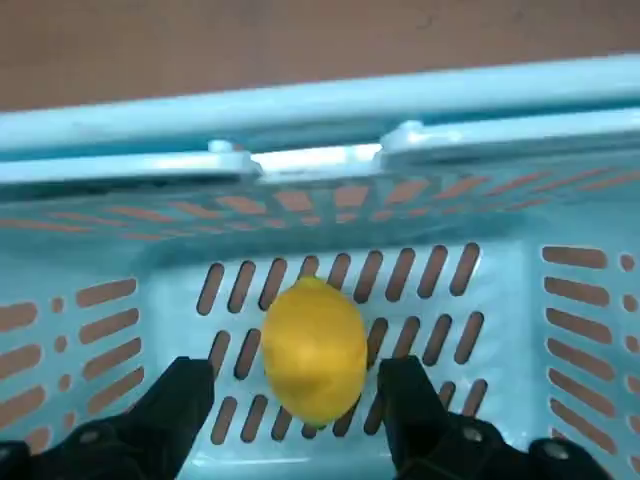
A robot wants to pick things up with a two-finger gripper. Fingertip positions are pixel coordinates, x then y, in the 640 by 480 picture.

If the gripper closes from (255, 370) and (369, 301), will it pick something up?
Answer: Yes

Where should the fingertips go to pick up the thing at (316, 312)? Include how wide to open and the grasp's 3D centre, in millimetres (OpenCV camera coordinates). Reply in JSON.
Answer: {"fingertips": [[246, 329], [383, 359]], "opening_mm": 87, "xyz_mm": [-6, 63, 241]}

